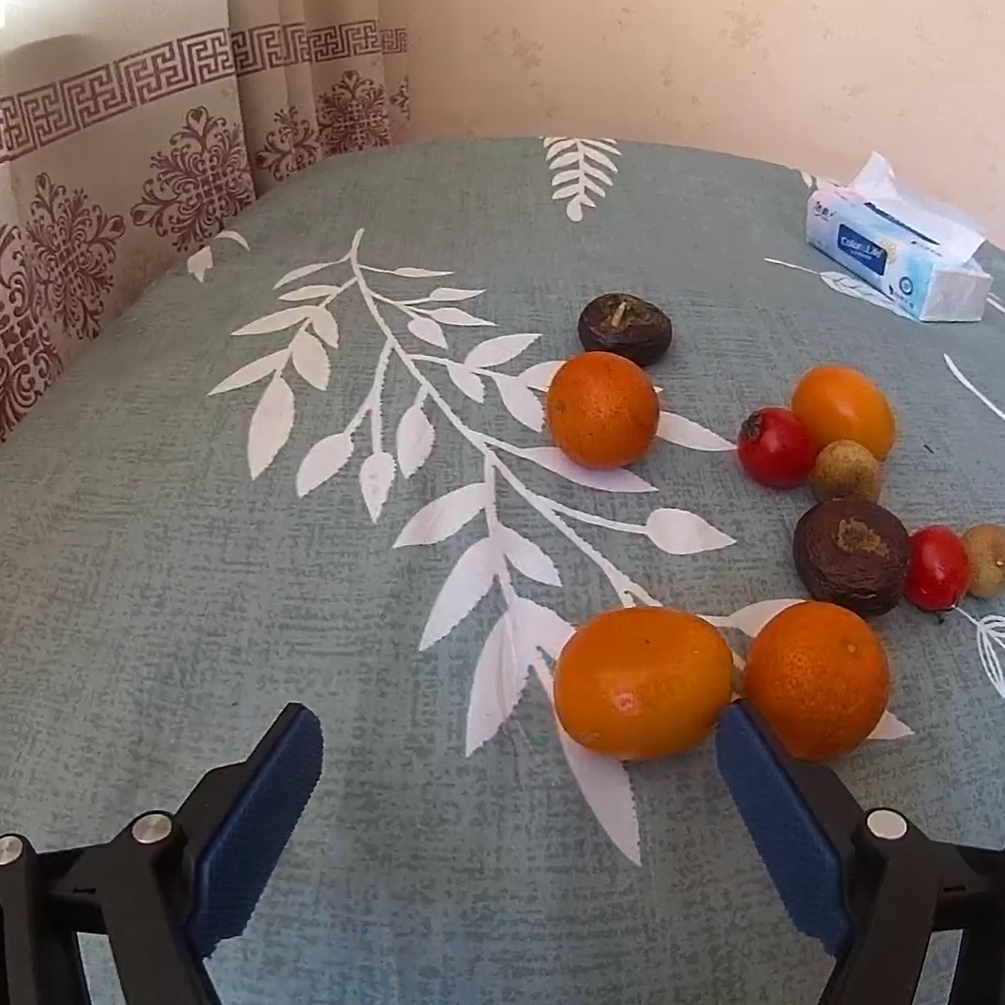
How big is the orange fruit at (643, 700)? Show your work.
Physical size ≈ 3.4 cm
Edge pixels: (643, 607), (643, 760)
Apparent size = 760 − 607 = 153 px
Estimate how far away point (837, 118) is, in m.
0.764
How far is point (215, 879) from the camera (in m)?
0.062
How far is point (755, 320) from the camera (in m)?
0.261
